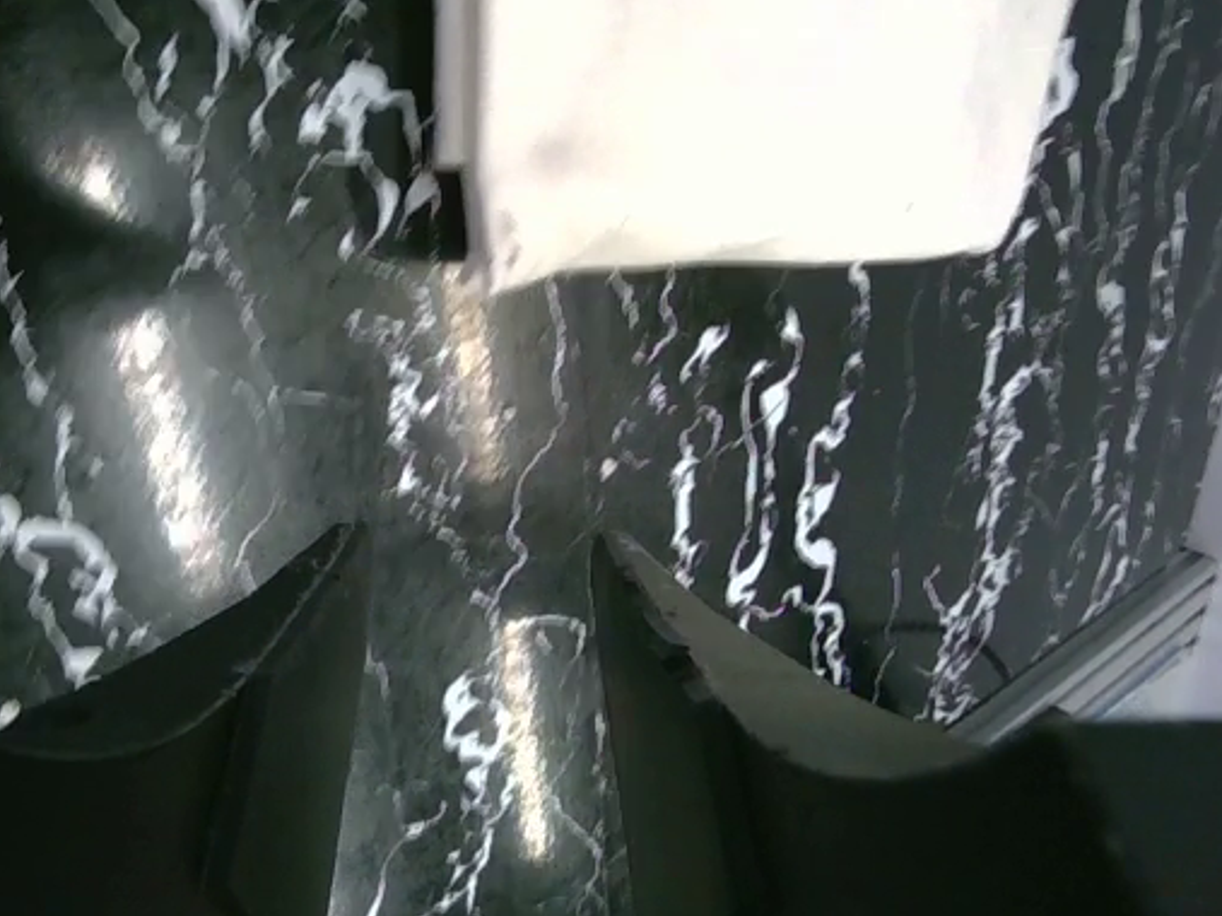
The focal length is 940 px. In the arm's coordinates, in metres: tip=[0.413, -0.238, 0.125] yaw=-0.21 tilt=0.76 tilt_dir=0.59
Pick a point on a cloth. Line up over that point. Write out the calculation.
Cloth: pixel (721, 47)
Where the gripper would land: (242, 371)
Offset right in the image ≈ 0.117 m
Offset up in the image ≈ 0.078 m
Image right, in the arm's axes = (cos(yaw), sin(yaw)) = (cos(-0.21), sin(-0.21)) = (0.978, -0.208)
Image up, in the arm's axes = (-sin(yaw), cos(yaw)) = (0.208, 0.978)
Move = offset right × image right + offset up × image up = 0.117 × (0.978, -0.208) + 0.078 × (0.208, 0.978) = (0.131, 0.052) m
New position = tip + move = (0.413, -0.238) + (0.131, 0.052) = (0.544, -0.186) m
Length of the move = √(0.131² + 0.052²) = 0.141 m
Lined up before the move (within 0.02 m)? 0.141 ≥ 0.02, so no
